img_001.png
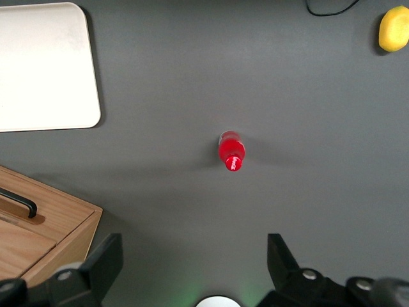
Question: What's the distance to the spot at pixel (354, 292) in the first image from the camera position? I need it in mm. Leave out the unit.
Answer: 87

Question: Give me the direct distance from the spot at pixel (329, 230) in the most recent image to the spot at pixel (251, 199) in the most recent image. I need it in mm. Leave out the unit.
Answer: 227

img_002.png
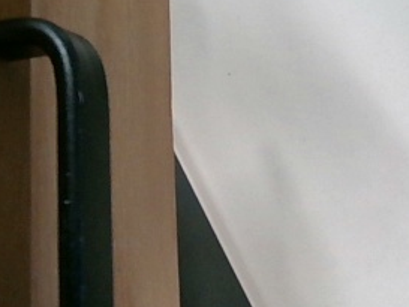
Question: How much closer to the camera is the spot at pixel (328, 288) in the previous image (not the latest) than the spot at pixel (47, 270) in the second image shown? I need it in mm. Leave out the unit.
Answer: 83

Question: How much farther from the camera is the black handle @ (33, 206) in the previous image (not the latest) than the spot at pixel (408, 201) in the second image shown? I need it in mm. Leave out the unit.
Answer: 152

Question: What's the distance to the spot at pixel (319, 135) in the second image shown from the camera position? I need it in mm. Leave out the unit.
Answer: 389

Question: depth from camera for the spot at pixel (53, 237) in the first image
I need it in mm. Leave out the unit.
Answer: 494

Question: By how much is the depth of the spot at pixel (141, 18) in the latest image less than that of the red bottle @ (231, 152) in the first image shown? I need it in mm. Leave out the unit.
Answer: 182

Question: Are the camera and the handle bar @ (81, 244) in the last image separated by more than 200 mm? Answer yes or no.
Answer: no

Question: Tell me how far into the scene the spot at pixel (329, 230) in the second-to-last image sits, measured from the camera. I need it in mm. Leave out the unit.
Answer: 638

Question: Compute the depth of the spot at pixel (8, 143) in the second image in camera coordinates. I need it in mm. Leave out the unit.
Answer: 170

